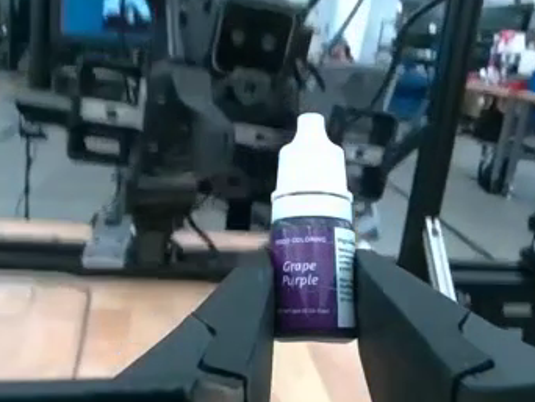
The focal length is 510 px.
Q1. Quick one: the small bottle narrower than 3.8 cm?
A1. Yes

Q2. Down or up in the picture: which way must the small bottle go to end up at the white cap at <312, 157>?
A2. Up

